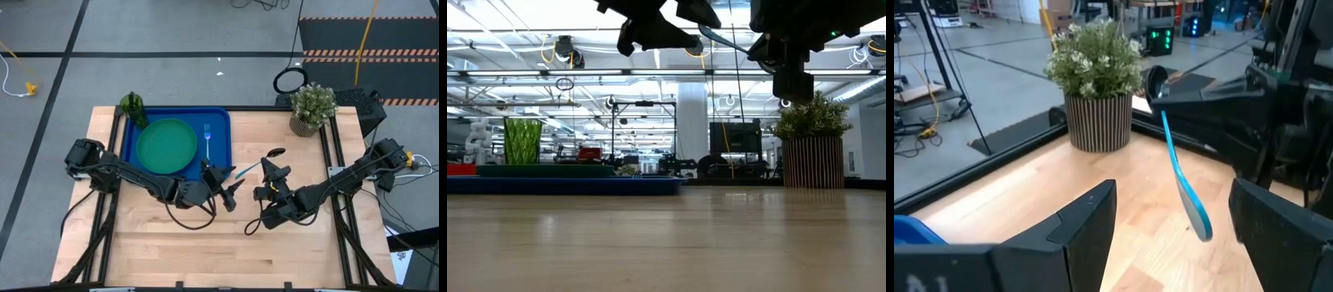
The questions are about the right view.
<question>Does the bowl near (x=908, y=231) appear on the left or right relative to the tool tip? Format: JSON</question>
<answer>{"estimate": "left"}</answer>
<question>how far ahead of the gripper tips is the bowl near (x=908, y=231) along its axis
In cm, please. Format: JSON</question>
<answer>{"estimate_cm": 17.4}</answer>
